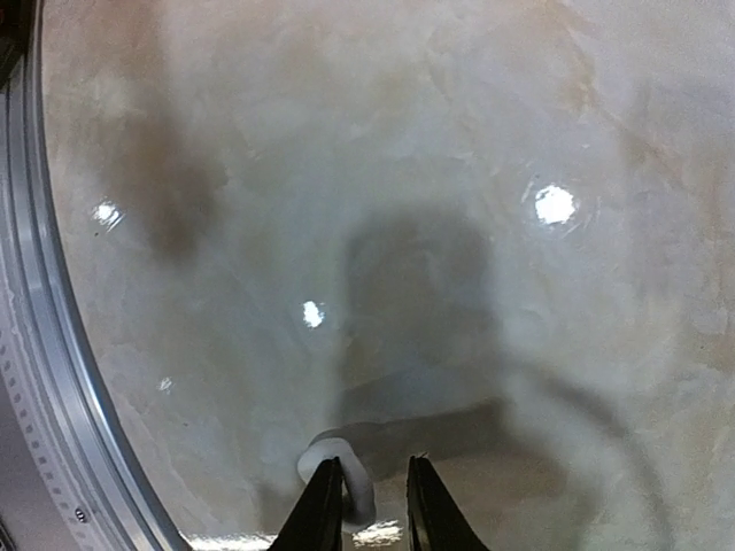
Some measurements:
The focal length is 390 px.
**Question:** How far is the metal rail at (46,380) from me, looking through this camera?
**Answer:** About 0.161 m.

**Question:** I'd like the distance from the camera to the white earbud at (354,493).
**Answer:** I'd say 0.099 m.

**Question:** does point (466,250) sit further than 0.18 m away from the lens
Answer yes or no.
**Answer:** No.

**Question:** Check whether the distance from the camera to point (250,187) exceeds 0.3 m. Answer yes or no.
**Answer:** No.

